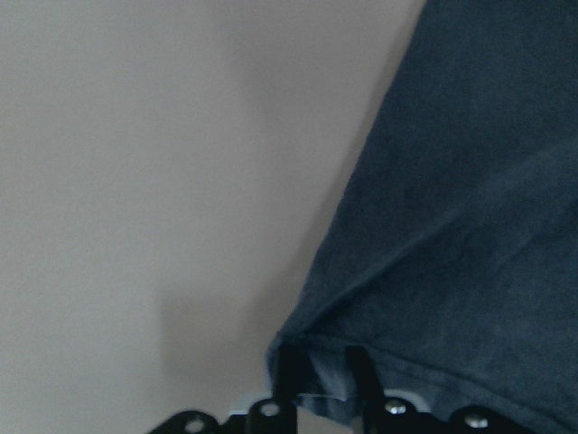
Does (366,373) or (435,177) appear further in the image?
(435,177)

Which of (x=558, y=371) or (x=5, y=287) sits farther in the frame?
(x=558, y=371)

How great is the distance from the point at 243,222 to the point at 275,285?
28 millimetres

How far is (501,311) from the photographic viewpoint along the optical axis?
17.5 centimetres

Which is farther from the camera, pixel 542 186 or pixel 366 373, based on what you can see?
pixel 542 186

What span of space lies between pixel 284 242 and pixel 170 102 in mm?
71

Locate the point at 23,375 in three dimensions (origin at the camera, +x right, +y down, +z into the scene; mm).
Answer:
(-102, 60, 157)

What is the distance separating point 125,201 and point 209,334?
0.200 ft

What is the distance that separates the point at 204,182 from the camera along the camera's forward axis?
0.164 meters

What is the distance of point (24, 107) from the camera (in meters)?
0.155

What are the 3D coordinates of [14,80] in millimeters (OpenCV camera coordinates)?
(-104, -51, 155)

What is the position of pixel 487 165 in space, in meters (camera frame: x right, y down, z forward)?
(0.078, -0.020, 0.168)

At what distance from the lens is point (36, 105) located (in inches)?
6.14

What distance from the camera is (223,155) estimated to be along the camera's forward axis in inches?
6.50

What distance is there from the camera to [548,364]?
0.178 metres

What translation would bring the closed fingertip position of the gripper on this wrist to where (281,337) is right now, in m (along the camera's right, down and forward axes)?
(-0.016, -0.010, 0.006)

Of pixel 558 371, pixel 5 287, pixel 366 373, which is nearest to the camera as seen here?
pixel 366 373

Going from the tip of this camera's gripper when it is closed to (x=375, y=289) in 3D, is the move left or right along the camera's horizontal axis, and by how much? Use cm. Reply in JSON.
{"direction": "right", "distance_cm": 2.1}

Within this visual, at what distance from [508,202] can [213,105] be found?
0.126 m

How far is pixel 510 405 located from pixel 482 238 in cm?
7.3

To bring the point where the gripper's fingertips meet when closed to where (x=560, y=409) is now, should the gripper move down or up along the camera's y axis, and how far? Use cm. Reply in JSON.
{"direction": "down", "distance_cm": 2.5}

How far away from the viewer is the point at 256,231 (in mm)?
167

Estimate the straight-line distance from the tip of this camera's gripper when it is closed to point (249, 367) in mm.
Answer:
30

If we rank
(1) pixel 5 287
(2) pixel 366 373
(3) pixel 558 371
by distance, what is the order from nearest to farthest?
(2) pixel 366 373 → (1) pixel 5 287 → (3) pixel 558 371

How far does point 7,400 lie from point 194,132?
0.124 meters

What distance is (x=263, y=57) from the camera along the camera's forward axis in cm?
16.7

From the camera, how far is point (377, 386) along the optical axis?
12.7cm
